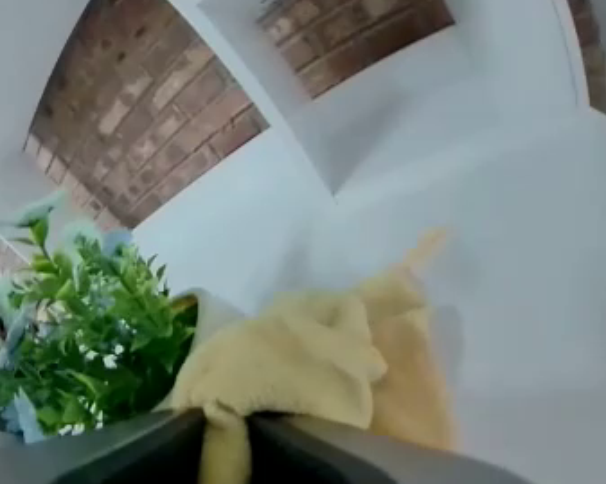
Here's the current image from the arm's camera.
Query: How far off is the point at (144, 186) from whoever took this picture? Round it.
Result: The distance between the lens and the point at (144, 186) is 68 centimeters.
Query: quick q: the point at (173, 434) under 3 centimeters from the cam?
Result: No
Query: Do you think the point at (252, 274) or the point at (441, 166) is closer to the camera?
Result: For the point at (252, 274) versus the point at (441, 166), closer to the camera is the point at (441, 166).
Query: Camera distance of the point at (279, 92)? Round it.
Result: Measured from the camera, the point at (279, 92) is 29 centimeters away.
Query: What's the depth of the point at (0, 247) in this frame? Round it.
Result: The point at (0, 247) sits 95 centimeters from the camera.
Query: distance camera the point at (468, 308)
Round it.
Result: The picture puts the point at (468, 308) at a depth of 17 centimeters.
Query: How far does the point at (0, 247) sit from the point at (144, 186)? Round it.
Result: The point at (144, 186) and the point at (0, 247) sit about 129 centimeters from each other.
